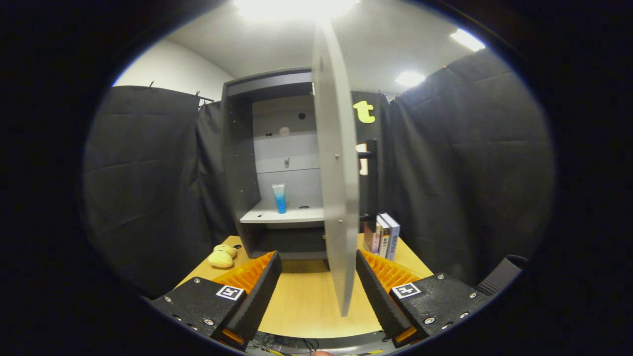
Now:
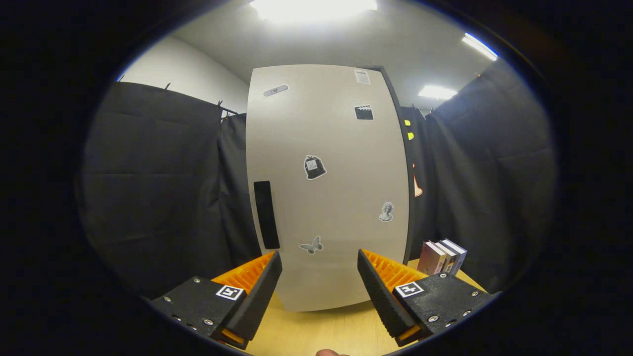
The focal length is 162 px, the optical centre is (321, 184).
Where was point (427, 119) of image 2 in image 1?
[390, 105]
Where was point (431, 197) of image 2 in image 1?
[388, 177]
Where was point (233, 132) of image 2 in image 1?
[209, 118]
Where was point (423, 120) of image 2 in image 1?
[387, 105]
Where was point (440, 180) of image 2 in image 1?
[397, 162]
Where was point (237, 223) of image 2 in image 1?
[213, 198]
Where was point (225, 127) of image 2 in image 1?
[202, 114]
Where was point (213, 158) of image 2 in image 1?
[192, 143]
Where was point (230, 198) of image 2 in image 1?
[207, 177]
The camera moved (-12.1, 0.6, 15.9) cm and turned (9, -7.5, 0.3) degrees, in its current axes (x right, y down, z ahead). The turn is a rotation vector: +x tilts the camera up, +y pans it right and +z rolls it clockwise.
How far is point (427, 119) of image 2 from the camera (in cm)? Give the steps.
Same point in image 1: (390, 105)
Lens distortion: too large to triangulate
Depth ≈ 111.4 cm
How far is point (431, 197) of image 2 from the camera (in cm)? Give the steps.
Same point in image 1: (388, 177)
Lens distortion: too large to triangulate
Depth ≈ 102.6 cm
